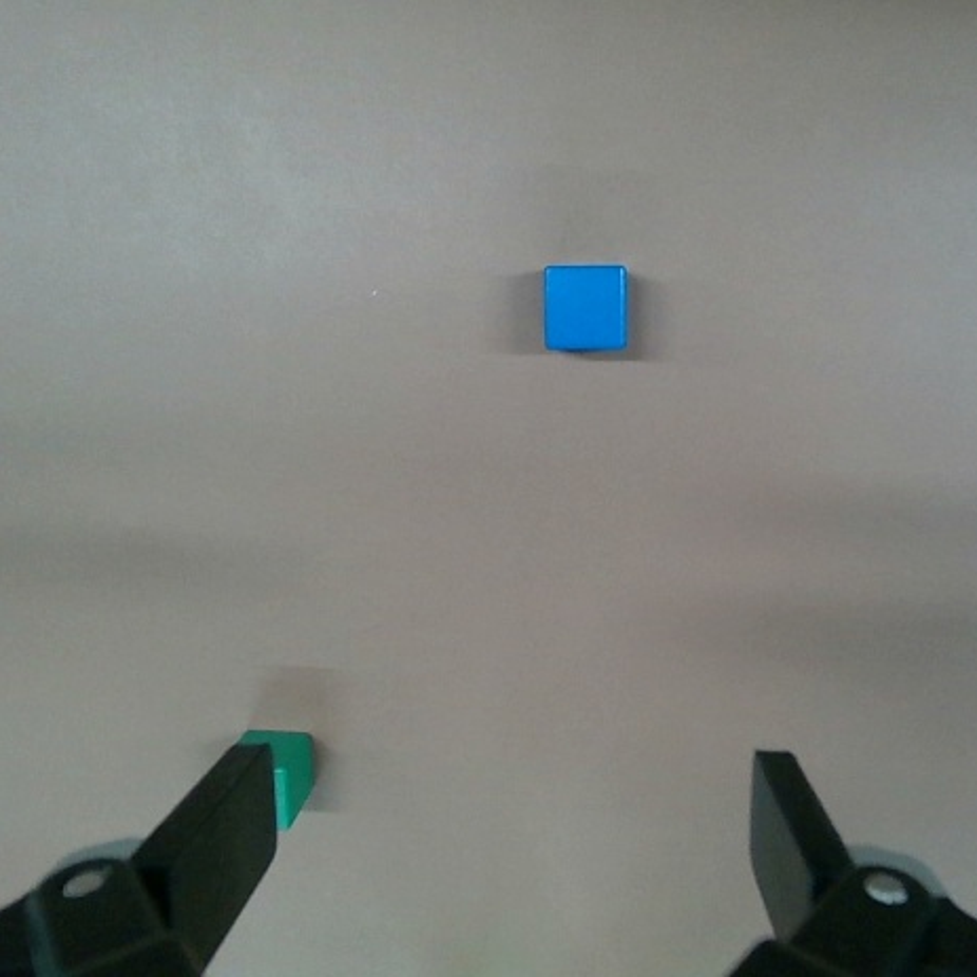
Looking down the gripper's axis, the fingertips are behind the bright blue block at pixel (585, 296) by 34 centimetres.
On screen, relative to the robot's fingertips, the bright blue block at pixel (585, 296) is higher.
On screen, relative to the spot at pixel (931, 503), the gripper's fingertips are lower.
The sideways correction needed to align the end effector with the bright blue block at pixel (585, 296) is 2 centimetres to the right.
